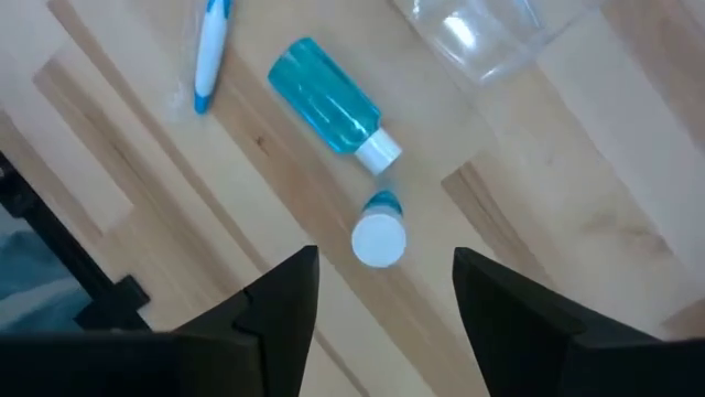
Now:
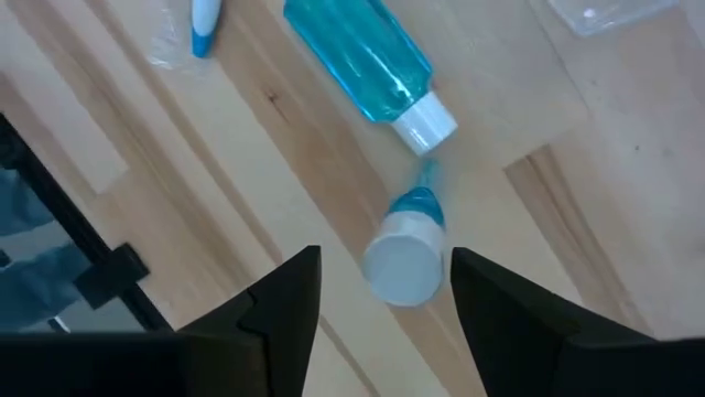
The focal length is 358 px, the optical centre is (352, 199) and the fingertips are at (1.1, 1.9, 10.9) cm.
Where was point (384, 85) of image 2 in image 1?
[346, 126]
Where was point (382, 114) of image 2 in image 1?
[346, 146]
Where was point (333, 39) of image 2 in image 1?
[307, 96]
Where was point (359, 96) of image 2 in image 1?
[328, 135]
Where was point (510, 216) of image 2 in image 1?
[450, 217]
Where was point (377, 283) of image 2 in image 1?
[361, 253]
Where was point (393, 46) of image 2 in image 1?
[352, 99]
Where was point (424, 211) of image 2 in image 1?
[389, 205]
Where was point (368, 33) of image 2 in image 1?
[333, 91]
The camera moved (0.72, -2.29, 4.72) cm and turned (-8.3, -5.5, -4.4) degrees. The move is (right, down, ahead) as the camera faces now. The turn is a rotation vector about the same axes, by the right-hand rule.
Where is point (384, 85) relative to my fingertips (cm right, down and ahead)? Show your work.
Same point in image 1: (346, 126)
Lens distortion: small
With the camera's turn undone = (346, 126) rotated by (8.3, 5.5, 4.4) degrees = (389, 71)
Parallax in y = 71 - 85 = -14 px
Pixels from centre = 71 - 199 = -128 px
Depth = (focal length · move down - pixels from centre · move ahead) / parallax = (358 · (-2.29) - (-128) · 4.72) / (-14) = (-819.82 - (-604.16)) / (-14) = -215.66 / (-14) = 15.4 cm
Right of the camera = (x - centre x) · depth / focal length = (384 - 352) · 15.4 / 358 = 1.4 cm
Down from the camera = (y - centre y) · depth / focal length = (85 - 199) · 15.4 / 358 = -4.9 cm
Offset = (right, down, depth) - fingertips = (1.4, -4.9, 15.4) - (1.1, 1.9, 10.9) = (0.3, -6.8, 4.5) cm
Between the fingers? no
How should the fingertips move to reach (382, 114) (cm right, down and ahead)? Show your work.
Same point in image 1: (346, 146)
Lens distortion: small, but the point shifts too little to triangulate reliably
Depth by eye ≈ 15.7 cm
Right of the camera = (x - centre x) · depth / focal length = (382 - 352) · 15.7 / 358 = 1.3 cm
Down from the camera = (y - centre y) · depth / focal length = (114 - 199) · 15.7 / 358 = -3.7 cm
Offset = (right, down, depth) - fingertips = (1.3, -3.7, 15.7) - (1.1, 1.9, 10.9) = (0.2, -5.6, 4.8) cm
Between the fingers? no
